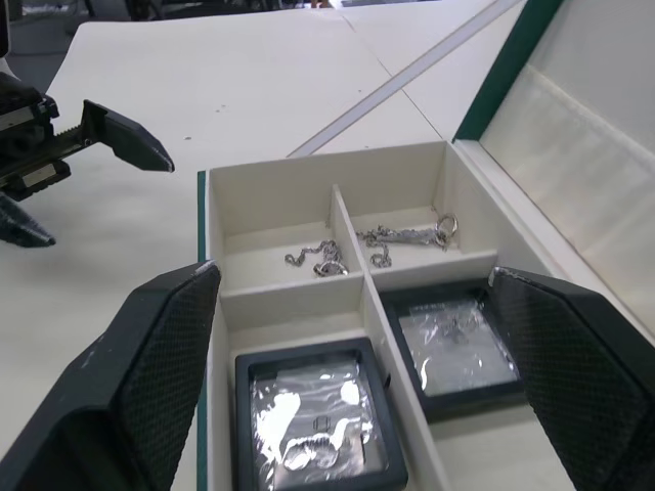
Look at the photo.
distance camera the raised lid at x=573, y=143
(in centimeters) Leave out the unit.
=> 21.0
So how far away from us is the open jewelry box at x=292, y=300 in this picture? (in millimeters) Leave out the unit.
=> 218
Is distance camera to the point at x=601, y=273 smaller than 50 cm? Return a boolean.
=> True
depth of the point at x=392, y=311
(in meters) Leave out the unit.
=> 0.223
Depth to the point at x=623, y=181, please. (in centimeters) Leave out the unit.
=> 18.5
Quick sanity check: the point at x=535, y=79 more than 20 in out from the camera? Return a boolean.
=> False
